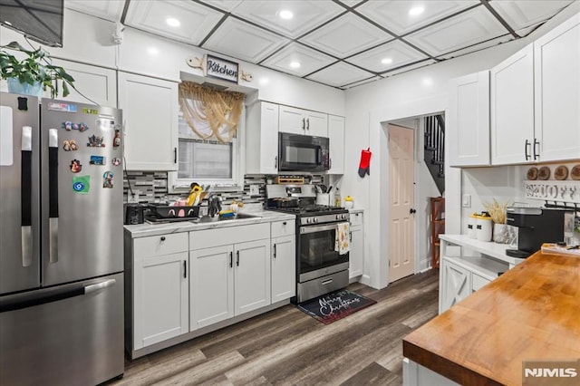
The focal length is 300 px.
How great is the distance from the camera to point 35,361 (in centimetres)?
176

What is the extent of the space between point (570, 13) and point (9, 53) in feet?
13.0

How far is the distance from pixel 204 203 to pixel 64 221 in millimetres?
1421

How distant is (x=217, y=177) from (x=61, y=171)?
1.74m

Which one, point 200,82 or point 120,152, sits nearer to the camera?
point 120,152

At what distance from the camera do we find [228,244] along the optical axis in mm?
2715

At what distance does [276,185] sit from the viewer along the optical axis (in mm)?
3824

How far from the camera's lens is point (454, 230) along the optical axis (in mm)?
3113

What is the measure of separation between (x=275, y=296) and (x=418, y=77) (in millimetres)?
2902

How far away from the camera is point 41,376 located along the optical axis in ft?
5.83

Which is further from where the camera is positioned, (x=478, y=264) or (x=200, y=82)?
(x=200, y=82)

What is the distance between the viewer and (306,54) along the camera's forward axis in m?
3.04

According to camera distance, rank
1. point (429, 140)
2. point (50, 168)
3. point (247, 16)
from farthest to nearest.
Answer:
point (429, 140), point (247, 16), point (50, 168)

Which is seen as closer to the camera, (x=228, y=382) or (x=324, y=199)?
(x=228, y=382)

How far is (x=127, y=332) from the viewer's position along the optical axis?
2.31 m

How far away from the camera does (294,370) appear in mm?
2172

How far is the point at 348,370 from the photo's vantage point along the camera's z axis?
2.18 metres

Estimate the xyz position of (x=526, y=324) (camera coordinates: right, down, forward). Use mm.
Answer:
(671, 373, 852)

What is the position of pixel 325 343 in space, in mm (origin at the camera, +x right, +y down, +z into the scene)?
(299, 1260, 2514)

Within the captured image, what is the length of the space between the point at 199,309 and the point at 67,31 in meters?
2.39

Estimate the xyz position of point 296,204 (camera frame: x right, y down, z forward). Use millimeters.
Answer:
(85, 141, 3756)

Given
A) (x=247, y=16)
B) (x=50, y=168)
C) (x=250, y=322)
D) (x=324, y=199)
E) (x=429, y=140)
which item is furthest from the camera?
(x=429, y=140)

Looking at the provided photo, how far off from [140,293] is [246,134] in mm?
2083
